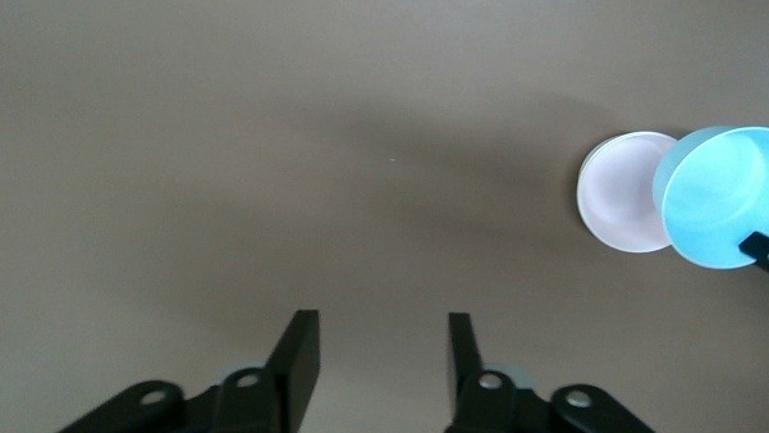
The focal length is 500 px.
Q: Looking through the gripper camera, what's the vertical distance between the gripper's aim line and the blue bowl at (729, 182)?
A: up by 0.4cm
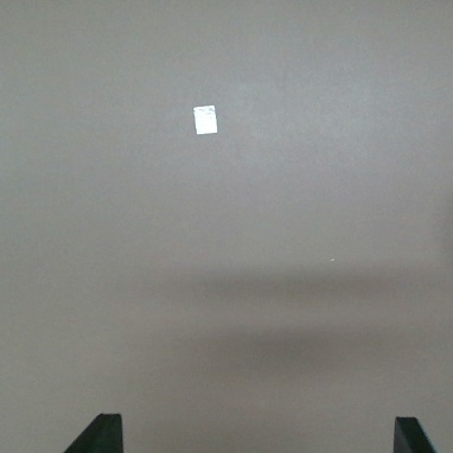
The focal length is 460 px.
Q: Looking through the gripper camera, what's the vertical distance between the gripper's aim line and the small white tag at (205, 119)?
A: up by 18.2cm
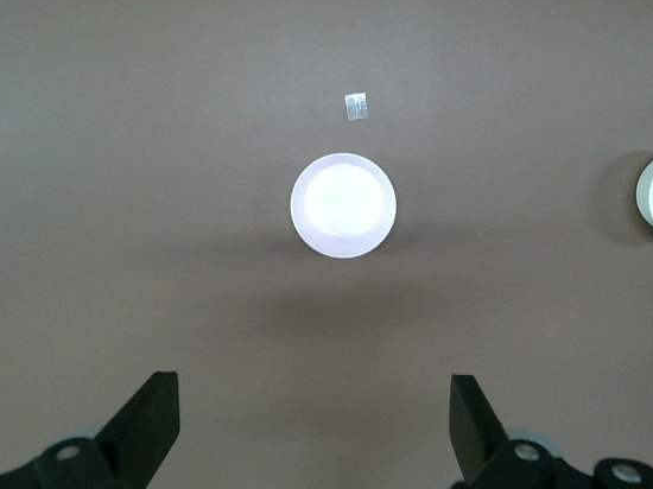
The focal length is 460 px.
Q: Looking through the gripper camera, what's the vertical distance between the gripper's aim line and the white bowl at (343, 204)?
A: up by 3.3cm
